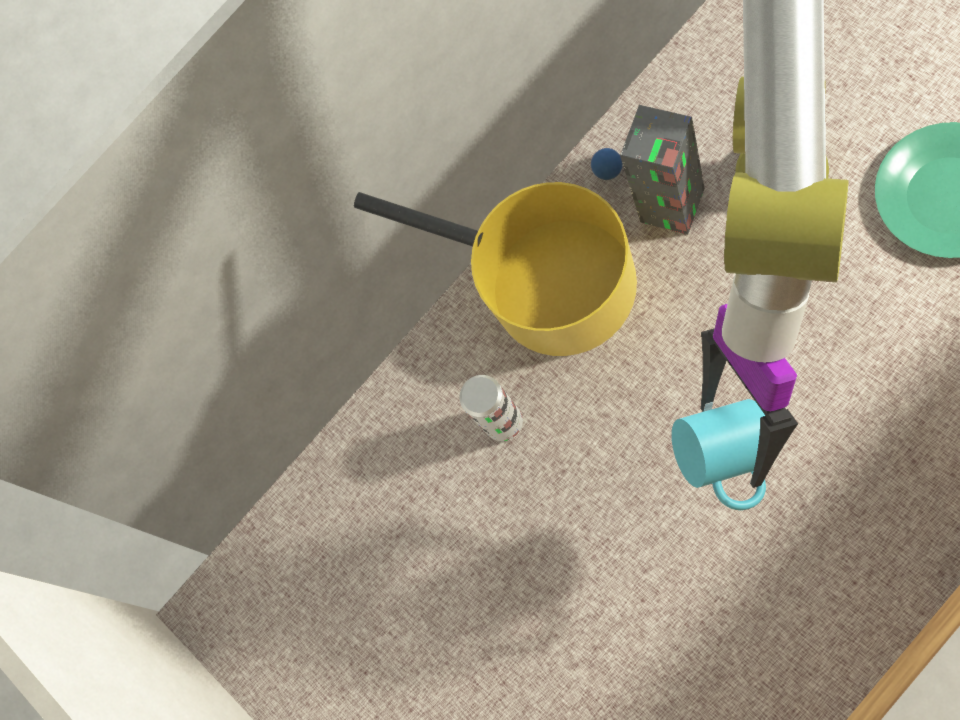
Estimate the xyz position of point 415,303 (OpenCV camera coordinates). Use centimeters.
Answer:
(-12.0, -10.5, 244.5)

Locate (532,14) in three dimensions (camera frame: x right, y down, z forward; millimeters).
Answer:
(84, -554, 2109)

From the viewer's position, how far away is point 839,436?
63.47 inches

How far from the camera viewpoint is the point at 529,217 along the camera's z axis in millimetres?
1751

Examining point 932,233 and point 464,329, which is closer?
point 932,233

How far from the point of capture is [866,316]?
1.65 meters

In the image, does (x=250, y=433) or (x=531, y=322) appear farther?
(x=250, y=433)

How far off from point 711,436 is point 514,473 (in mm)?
390

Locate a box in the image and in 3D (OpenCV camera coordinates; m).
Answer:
(663, 168), at (0.217, -0.227, 1.555)

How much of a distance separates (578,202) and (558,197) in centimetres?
2.7

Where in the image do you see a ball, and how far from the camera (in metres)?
(606, 164), 1.748 metres

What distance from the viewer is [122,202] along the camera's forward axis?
5.422ft

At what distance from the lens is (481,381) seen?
159.9cm

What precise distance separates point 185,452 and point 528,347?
71.4 cm

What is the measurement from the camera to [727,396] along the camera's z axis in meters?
1.66

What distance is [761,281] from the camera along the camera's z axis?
1.18 meters

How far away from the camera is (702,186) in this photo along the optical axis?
1731mm

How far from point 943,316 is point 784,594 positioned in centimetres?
39.8
